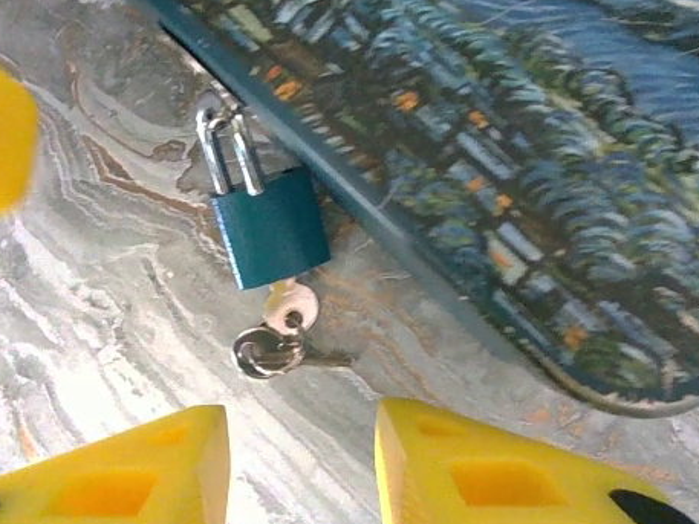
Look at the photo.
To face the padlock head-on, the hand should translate 0.7 centimeters left and 0.6 centimeters up.
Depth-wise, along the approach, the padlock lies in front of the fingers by 5.9 centimeters.
